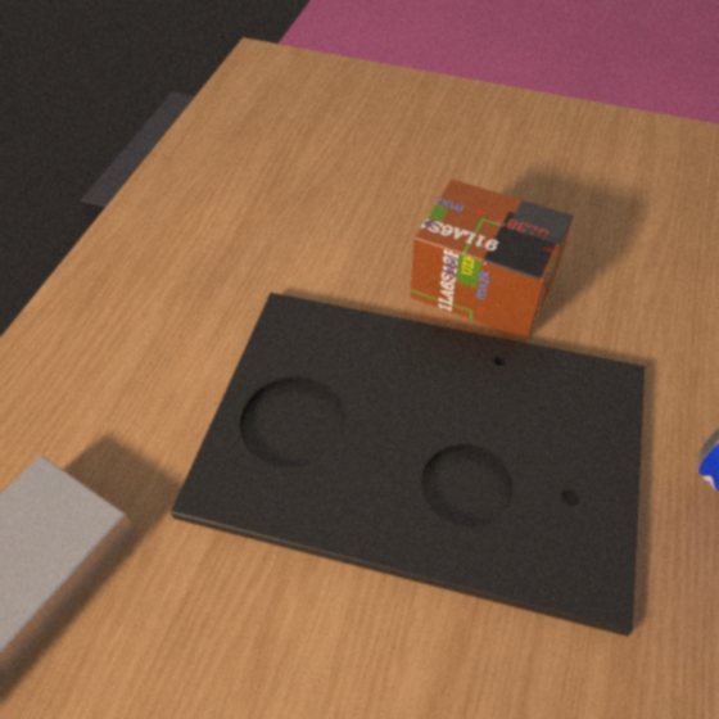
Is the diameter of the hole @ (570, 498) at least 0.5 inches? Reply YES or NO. NO.
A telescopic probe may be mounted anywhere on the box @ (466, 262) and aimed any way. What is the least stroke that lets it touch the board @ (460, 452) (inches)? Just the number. 0.3
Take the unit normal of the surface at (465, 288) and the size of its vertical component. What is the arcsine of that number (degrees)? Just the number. 0
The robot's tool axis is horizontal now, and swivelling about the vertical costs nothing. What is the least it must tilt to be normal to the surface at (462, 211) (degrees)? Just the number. 90
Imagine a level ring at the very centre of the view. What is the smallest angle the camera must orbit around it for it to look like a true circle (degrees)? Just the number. 36
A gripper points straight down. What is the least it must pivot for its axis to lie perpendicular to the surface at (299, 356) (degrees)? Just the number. 0
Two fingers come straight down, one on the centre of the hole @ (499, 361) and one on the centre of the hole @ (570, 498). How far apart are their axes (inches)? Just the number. 3.3
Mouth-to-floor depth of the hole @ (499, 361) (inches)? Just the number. 0.2
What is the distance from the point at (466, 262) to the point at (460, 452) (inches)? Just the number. 3.9
